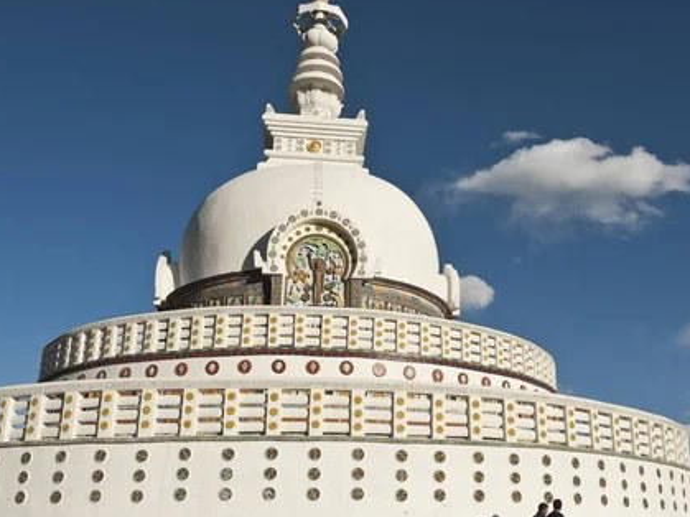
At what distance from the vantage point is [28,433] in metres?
12.5

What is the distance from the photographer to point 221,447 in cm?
1163

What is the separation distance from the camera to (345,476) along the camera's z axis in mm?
11413

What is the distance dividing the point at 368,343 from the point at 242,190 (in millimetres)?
6913

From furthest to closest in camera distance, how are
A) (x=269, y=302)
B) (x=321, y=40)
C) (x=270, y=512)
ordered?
(x=321, y=40) > (x=269, y=302) > (x=270, y=512)

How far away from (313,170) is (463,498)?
11778 mm

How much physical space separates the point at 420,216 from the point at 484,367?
621 centimetres

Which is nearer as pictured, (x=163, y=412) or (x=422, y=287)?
(x=163, y=412)

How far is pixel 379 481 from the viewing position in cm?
1144

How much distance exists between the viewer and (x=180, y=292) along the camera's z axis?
2031 cm

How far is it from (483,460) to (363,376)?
414 cm

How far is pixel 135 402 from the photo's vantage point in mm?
12223

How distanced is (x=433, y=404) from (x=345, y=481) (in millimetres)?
1917

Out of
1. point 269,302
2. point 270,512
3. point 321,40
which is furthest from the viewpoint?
point 321,40

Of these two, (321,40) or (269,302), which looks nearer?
(269,302)

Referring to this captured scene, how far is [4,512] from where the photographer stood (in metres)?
11.8

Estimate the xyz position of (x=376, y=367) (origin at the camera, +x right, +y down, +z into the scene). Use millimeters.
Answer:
(649, 2268, 15666)

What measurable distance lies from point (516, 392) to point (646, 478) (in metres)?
3.22

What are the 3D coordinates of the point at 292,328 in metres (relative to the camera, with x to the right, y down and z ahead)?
(-1.10, 1.47, 15.97)

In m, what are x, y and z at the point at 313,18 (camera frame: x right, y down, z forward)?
(-1.14, -8.89, 28.70)

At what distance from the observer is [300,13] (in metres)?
28.9

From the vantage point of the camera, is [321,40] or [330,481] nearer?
[330,481]

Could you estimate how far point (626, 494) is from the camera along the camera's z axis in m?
12.8
